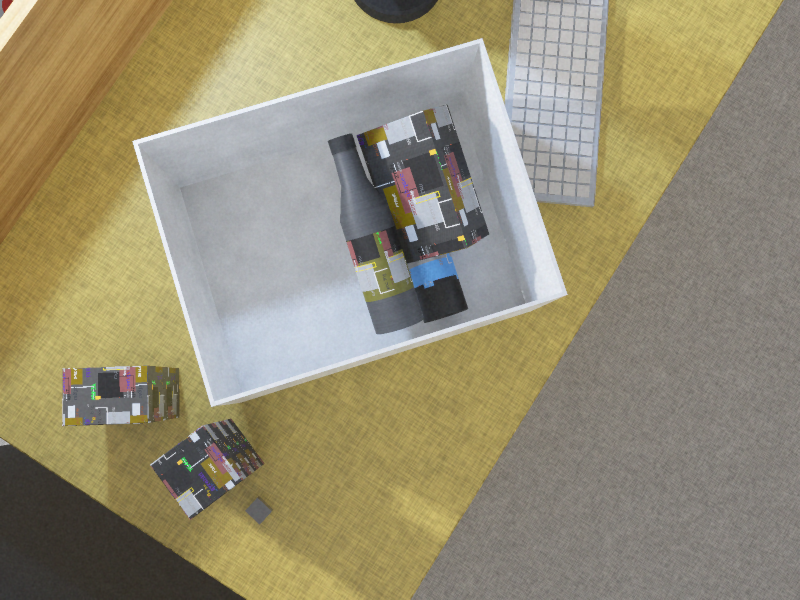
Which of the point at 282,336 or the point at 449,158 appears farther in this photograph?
the point at 282,336

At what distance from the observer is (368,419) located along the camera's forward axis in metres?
1.167

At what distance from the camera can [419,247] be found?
3.456 feet

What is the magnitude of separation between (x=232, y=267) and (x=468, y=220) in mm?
334

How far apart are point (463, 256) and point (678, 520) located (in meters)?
1.196

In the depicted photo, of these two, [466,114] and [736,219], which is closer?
[466,114]

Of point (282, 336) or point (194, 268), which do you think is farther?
point (282, 336)

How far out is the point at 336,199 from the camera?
1189 millimetres

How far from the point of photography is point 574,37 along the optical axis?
1207 mm

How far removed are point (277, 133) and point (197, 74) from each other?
0.198m

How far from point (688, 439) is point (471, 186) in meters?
1.278

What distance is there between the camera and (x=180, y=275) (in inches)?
38.56

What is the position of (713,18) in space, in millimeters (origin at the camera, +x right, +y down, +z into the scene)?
(433, -389, 1234)

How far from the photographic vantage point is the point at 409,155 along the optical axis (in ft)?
3.357

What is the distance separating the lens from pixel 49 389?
3.794 ft

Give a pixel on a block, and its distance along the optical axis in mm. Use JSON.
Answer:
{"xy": [259, 510], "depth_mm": 1135}

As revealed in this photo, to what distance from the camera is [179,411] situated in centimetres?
115.8

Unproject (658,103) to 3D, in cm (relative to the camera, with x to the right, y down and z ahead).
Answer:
(35.3, -26.9, 122.0)

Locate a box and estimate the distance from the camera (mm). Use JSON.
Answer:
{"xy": [120, 395], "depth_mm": 995}
